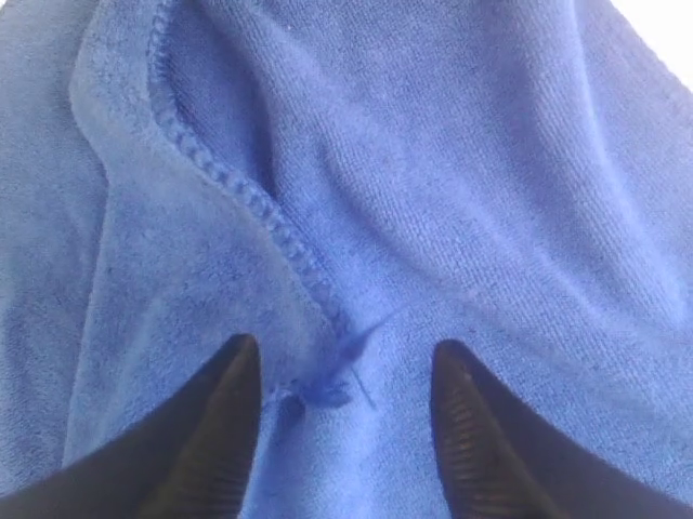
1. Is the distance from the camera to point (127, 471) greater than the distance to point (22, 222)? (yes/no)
no
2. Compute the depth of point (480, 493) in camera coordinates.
around 3.3 inches
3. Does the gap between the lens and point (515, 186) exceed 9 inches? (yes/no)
no
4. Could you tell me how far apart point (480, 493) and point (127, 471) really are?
around 2.0 inches
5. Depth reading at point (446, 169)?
around 6.0 inches
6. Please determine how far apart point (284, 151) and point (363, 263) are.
around 1.6 inches
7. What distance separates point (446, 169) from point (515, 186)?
around 0.8 inches
